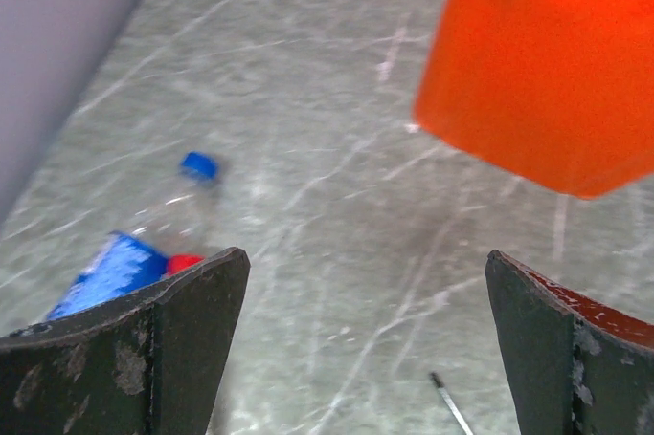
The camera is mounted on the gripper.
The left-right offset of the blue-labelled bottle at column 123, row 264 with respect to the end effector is 19.1 cm to the left.
